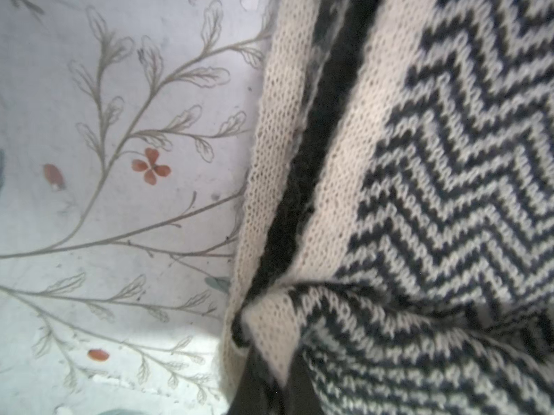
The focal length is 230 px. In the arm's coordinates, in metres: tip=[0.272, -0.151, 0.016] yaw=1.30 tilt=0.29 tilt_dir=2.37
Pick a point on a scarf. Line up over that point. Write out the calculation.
Scarf: at (468, 181)
Going straight down, the gripper lands at: (278, 321)
Offset right in the image ≈ 0.067 m
Offset up in the image ≈ 0.060 m
Image right, in the arm's axes = (cos(yaw), sin(yaw)) = (cos(1.30), sin(1.30)) = (0.267, 0.964)
Image up, in the arm's axes = (-sin(yaw), cos(yaw)) = (-0.964, 0.267)
Move = offset right × image right + offset up × image up = 0.067 × (0.267, 0.964) + 0.060 × (-0.964, 0.267) = (-0.040, 0.081) m
Goal = tip + move = (0.272, -0.151) + (-0.040, 0.081) = (0.232, -0.070) m
Distance to move = √((-0.040)² + 0.081²) = 0.090 m
Lined up already (within 0.02 m)? 0.090 ≥ 0.02, so no
